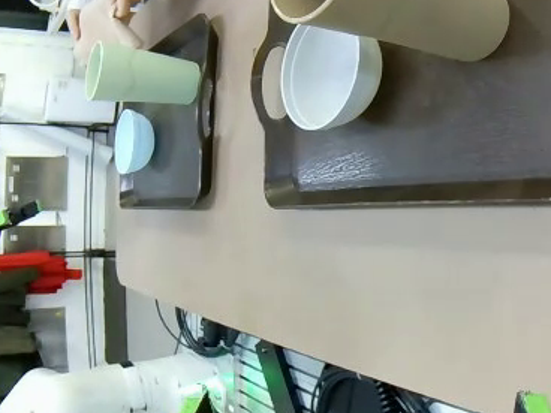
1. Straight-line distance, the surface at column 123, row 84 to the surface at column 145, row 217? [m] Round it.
Roughly 0.32 meters.
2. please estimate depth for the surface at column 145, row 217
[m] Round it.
Roughly 0.99 meters.
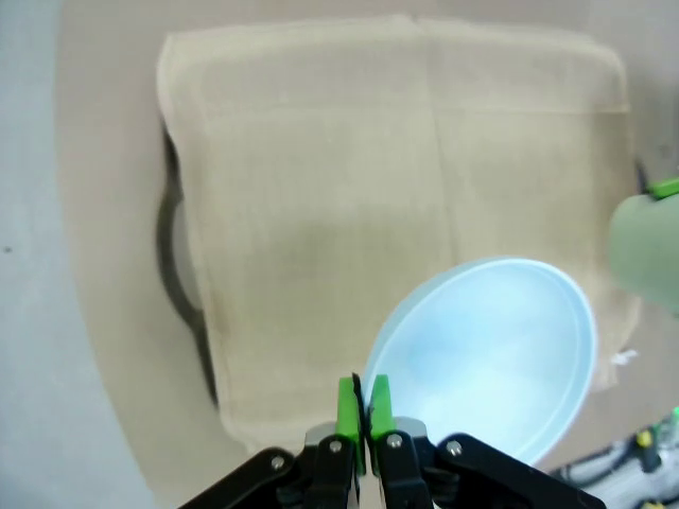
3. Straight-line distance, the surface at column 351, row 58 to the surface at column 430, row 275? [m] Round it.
Roughly 0.19 meters.
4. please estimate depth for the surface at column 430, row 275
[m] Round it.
Roughly 0.31 meters.
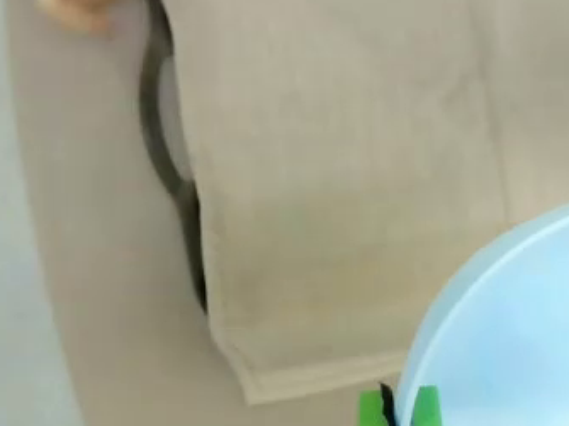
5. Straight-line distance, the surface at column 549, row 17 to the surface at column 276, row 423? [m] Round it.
Roughly 0.35 meters.
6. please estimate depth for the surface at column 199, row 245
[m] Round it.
Roughly 0.41 meters.
